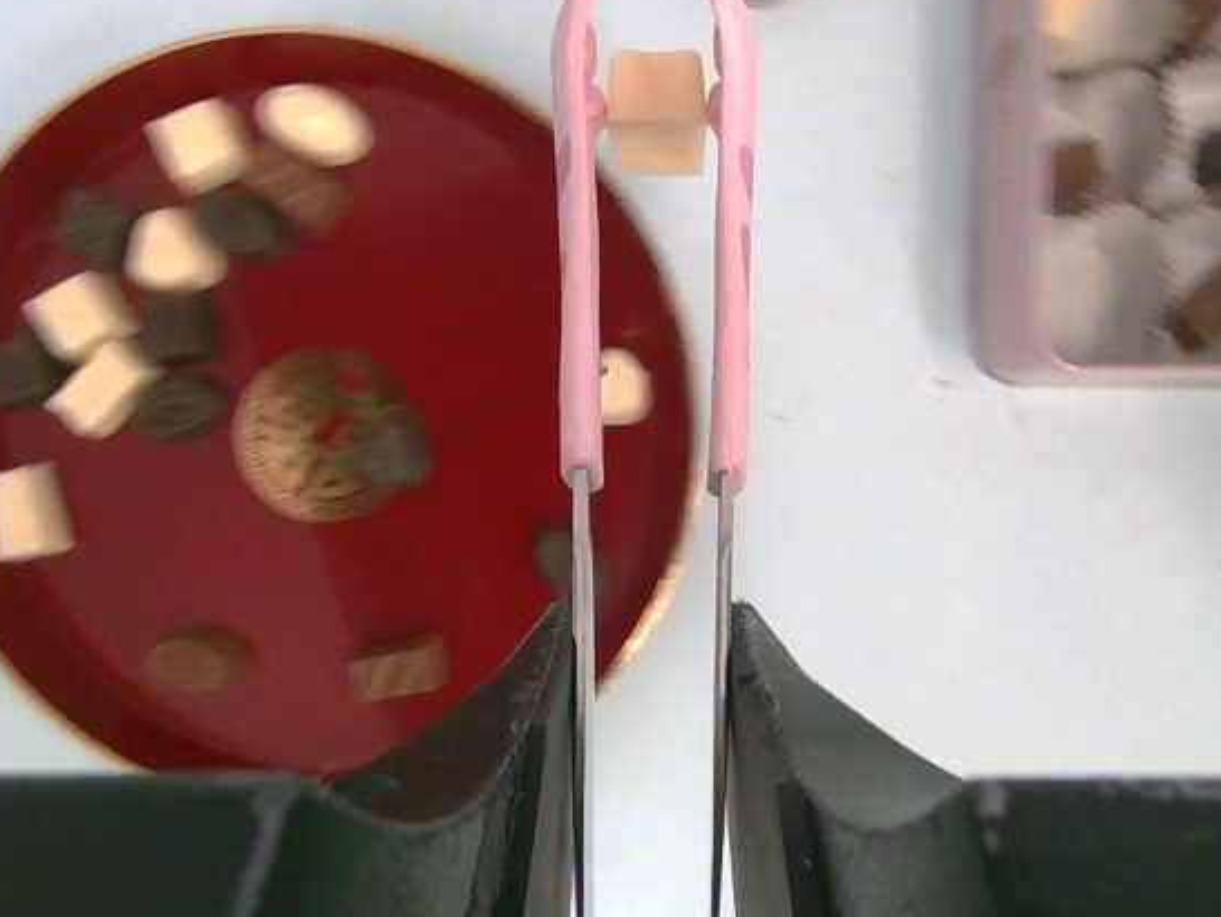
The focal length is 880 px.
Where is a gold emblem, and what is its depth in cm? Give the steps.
Position in the image: (307, 414)
Endpoints: (306, 520), (318, 350)
Span in the image = sqrt((318 - 306)**2 + (520 - 350)**2) = 170 px
Physical span ~ 6.8 cm
Distance = focal length * physical span / span in the image = 880 * 6.8 / 170 = 35.2 cm
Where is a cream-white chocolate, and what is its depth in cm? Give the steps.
Position in the image: (23, 517)
Endpoints: (10, 471), (34, 557)
Span in the image = sqrt((34 - 10)**2 + (557 - 471)**2) = 89 px
Physical span ~ 3.5 cm
Distance = focal length * physical span / span in the image = 880 * 3.5 / 89 = 34.6 cm
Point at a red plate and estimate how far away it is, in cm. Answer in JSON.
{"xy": [437, 280], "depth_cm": 34.8}
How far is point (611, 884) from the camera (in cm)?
37.4
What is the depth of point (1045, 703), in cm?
37.2
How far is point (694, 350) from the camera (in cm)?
35.7
